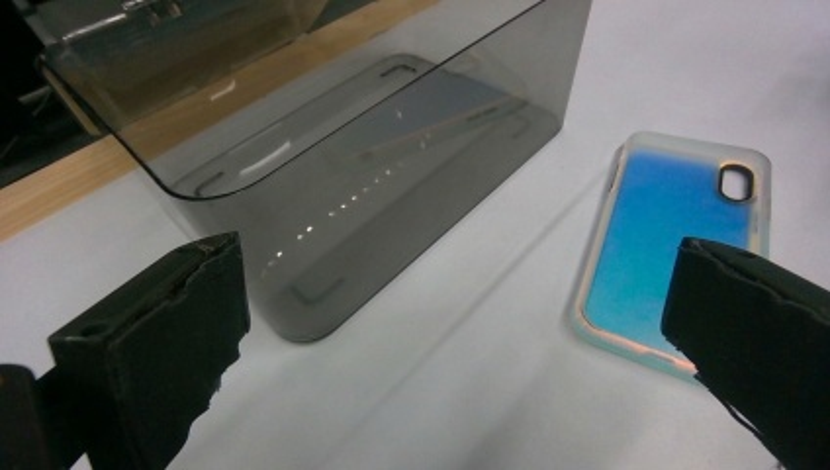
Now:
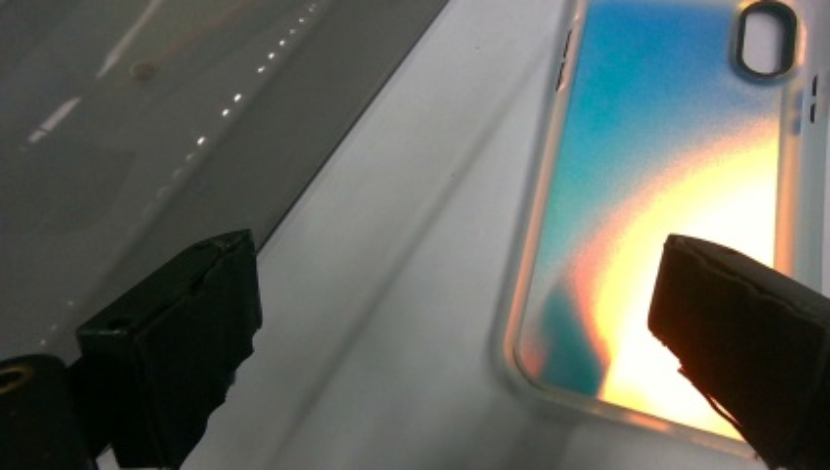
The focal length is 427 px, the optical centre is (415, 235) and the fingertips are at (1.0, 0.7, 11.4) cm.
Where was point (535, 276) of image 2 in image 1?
[595, 277]
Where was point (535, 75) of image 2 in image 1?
[596, 185]
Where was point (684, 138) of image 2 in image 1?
[686, 226]
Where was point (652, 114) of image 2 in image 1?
[667, 211]
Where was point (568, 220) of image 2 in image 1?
[615, 255]
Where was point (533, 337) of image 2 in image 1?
[593, 306]
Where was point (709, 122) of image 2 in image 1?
[701, 220]
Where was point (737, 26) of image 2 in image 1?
[718, 175]
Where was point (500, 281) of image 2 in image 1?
[572, 283]
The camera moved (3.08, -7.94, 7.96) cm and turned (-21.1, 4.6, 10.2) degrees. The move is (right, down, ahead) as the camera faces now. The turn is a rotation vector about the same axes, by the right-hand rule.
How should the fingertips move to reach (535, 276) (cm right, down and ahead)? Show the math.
Same point in image 1: (595, 277)
Lens distortion: small
With the camera's turn undone = (595, 277) rotated by (21.1, -4.6, -10.2) degrees = (553, 88)
Disparity in y = 88 − 276 = -188 px
Pixels from centre = 88 − 235 = -147 px
Depth = (focal length × move down − pixels from centre × move ahead) ÷ disparity = (427 × (-7.94) − (-147) × 7.96) ÷ (-188) = (-3390.38 − (-1170.12)) ÷ (-188) = -2220.26 ÷ (-188) = 11.8 cm
Right of the camera = (x − centre x) × depth ÷ focal length = (535 − 415) × 11.8 ÷ 427 = 3.3 cm
Down from the camera = (y − centre y) × depth ÷ focal length = (276 − 235) × 11.8 ÷ 427 = 1.1 cm
Offset = (right, down, depth) − fingertips = (3.3, 1.1, 11.8) − (1.0, 0.7, 11.4) = (2.3, 0.4, 0.4) cm
Between the fingers? maybe
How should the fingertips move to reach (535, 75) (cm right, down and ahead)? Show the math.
Same point in image 1: (596, 185)
Lens distortion: small
With the camera's turn undone = (596, 185) rotated by (21.1, -4.6, -10.2) degrees = (550, -18)
Disparity in y = -18 − 75 = -93 px
Pixels from centre = -18 − 235 = -253 px
Depth = (focal length × move down − pixels from centre × move ahead) ÷ disparity = (427 × (-7.94) − (-253) × 7.96) ÷ (-93) = (-3390.38 − (-2013.88)) ÷ (-93) = -1376.5 ÷ (-93) = 14.8 cm
Right of the camera = (x − centre x) × depth ÷ focal length = (535 − 415) × 14.8 ÷ 427 = 4.2 cm
Down from the camera = (y − centre y) × depth ÷ focal length = (75 − 235) × 14.8 ÷ 427 = -5.5 cm
Offset = (right, down, depth) − fingertips = (4.2, -5.5, 14.8) − (1.0, 0.7, 11.4) = (3.2, -6.2, 3.4) cm
Between the fingers? no
